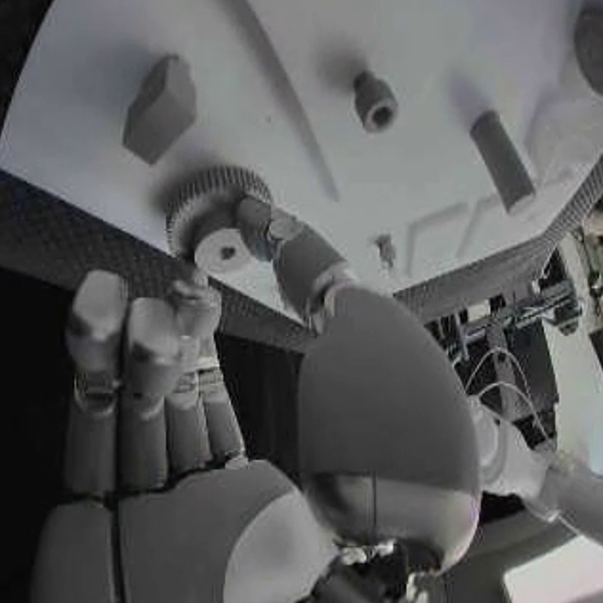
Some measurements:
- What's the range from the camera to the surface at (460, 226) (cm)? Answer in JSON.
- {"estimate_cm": 21.2}
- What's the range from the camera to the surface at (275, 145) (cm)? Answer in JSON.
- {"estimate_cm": 11.1}
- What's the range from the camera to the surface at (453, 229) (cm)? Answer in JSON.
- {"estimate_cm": 21.5}
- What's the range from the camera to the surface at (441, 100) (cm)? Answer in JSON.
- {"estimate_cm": 9.3}
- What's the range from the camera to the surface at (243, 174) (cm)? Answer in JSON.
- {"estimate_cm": 11.6}
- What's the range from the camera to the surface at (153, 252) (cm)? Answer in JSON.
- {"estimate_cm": 15.4}
